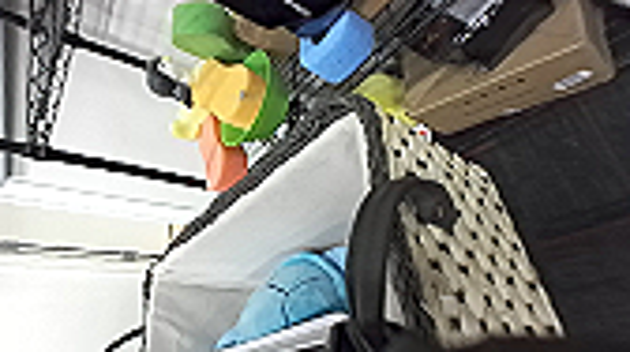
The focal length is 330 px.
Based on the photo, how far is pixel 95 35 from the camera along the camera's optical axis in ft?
2.82

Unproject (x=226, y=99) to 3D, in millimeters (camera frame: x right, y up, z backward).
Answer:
(-154, 155, -637)

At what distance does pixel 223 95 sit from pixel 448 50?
449 millimetres

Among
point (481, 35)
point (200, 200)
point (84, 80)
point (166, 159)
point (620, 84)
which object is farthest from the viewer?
point (200, 200)

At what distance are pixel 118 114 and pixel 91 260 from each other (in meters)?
2.12

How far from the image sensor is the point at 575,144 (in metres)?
0.76

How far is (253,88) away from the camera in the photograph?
0.61 meters

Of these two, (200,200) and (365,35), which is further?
(200,200)

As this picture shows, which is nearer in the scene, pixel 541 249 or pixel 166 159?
pixel 541 249

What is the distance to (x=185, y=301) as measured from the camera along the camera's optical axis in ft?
1.34

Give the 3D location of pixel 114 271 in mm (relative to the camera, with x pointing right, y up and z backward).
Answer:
(-1626, -788, -2771)

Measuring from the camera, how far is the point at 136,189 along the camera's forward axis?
1.61m

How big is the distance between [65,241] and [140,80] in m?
2.25

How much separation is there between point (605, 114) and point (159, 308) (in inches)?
37.73

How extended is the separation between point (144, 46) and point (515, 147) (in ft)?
3.43

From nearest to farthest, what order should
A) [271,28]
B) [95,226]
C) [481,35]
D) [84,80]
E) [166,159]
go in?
[271,28]
[481,35]
[84,80]
[166,159]
[95,226]

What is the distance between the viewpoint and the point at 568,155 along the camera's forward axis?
0.77 m

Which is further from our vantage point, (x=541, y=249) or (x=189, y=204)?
(x=189, y=204)

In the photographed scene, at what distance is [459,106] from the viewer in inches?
26.62

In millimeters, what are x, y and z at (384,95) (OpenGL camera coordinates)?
(197, 210, -823)

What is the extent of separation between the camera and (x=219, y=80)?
69.0 centimetres

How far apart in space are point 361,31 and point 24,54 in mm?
951

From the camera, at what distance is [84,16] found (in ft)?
2.66
